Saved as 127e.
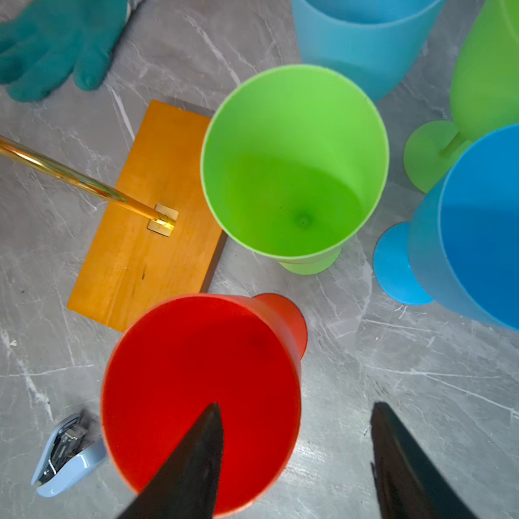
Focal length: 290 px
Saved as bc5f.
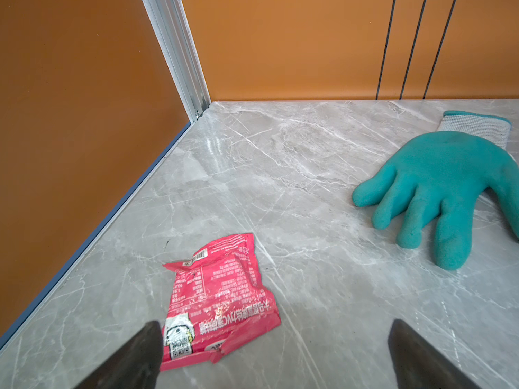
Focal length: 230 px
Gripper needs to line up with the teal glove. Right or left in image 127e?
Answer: left
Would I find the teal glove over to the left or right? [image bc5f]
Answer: right
